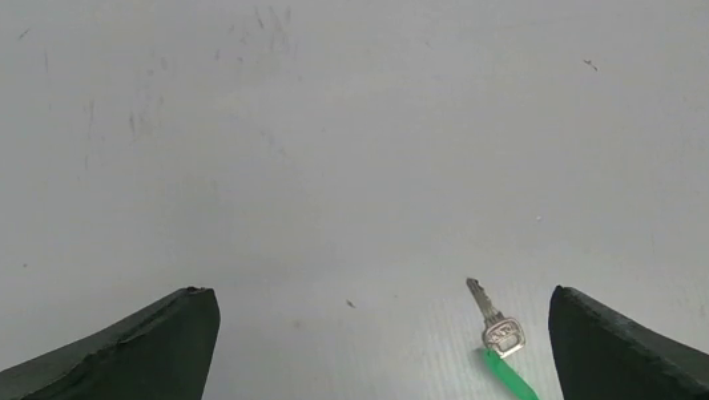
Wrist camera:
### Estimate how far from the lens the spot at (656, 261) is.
36.2 cm

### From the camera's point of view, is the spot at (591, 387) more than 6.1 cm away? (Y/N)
Y

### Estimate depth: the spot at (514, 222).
37.4 cm

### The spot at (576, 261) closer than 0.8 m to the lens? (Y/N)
Y

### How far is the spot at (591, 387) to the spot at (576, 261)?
26.9 cm

